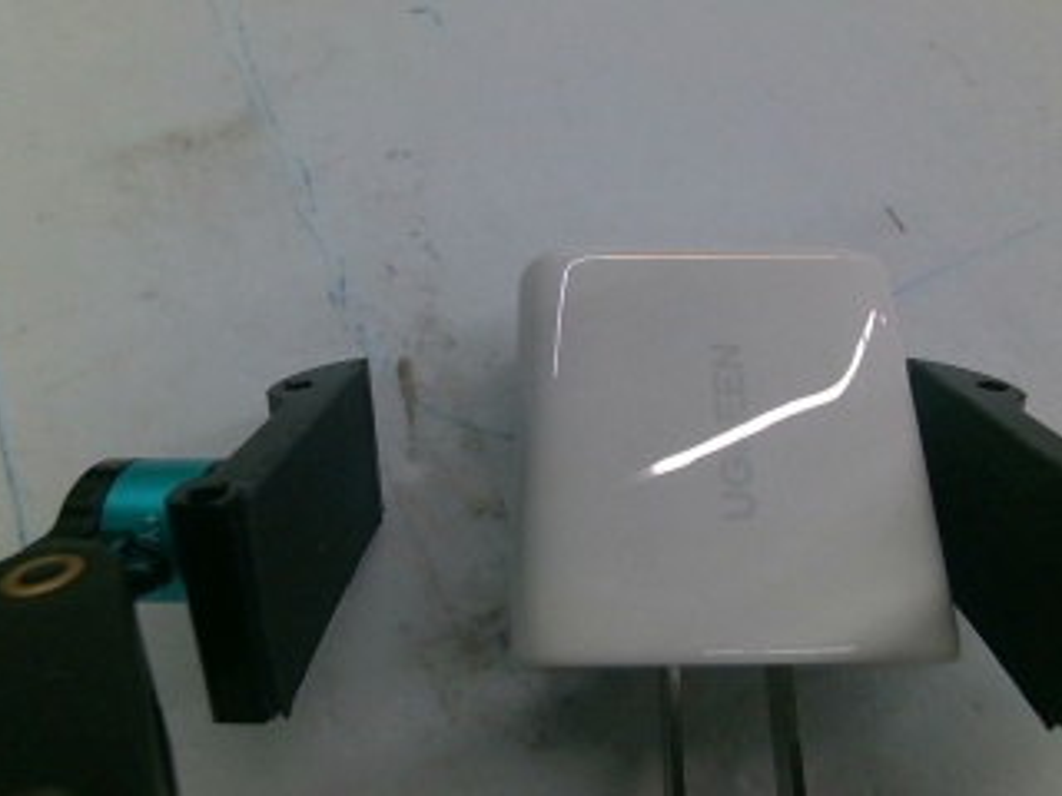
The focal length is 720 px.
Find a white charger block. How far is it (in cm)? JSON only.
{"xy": [728, 538], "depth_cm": 7.5}
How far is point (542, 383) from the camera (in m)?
0.082
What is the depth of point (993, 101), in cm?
13.5
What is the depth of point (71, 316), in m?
0.114
